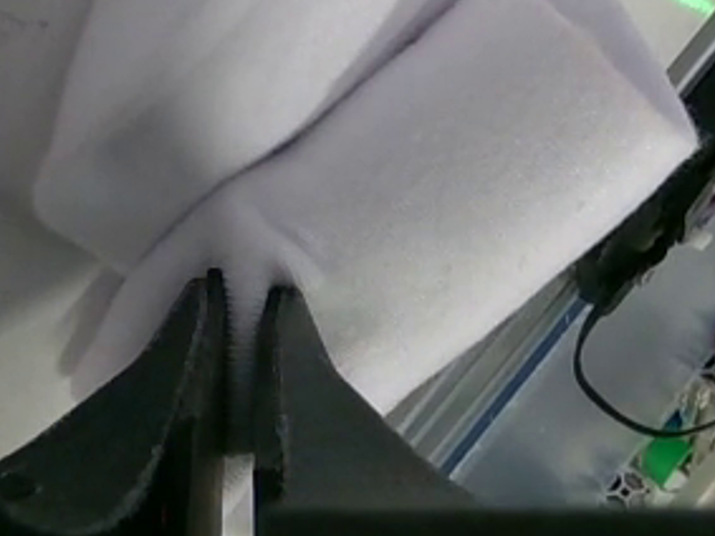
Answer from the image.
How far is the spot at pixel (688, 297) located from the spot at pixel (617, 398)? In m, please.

approx. 0.068 m

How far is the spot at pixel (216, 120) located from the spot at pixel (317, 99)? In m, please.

approx. 0.017 m

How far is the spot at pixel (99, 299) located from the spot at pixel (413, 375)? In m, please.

approx. 0.050 m

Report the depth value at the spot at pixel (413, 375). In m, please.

approx. 0.159 m

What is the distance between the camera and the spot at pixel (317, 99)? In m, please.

approx. 0.139 m

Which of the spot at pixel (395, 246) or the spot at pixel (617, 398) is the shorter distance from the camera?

the spot at pixel (395, 246)

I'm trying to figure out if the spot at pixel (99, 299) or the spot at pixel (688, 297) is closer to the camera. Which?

the spot at pixel (99, 299)

